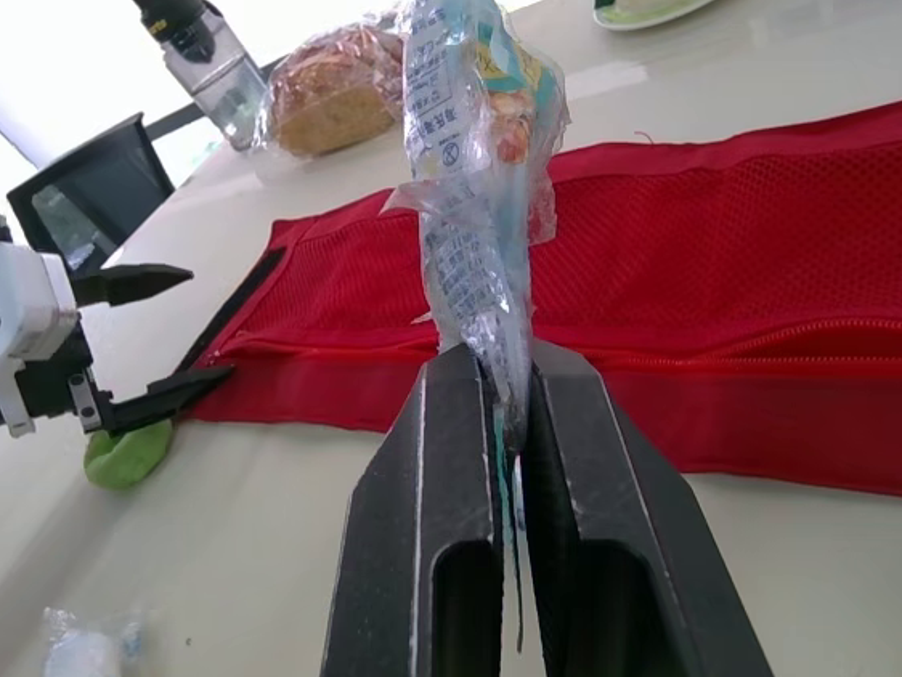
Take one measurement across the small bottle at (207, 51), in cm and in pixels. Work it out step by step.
Actual size: about 8.3 cm
Edge pixels: (173, 76), (234, 33)
Size in the image = sqrt((234 - 173)^2 + (76 - 33)^2) = 75 px
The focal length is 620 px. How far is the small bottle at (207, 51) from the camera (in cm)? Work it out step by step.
Distance from the camera = focal length * actual size / size in the image = 620 * 8.3 / 75 = 68.6 cm
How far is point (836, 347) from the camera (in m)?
0.196
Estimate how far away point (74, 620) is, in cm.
31.9
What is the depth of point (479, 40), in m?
0.102
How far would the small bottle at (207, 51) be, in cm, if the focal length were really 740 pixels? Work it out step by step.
Distance from the camera = focal length * actual size / size in the image = 740 * 8.3 / 75 = 81.9 cm
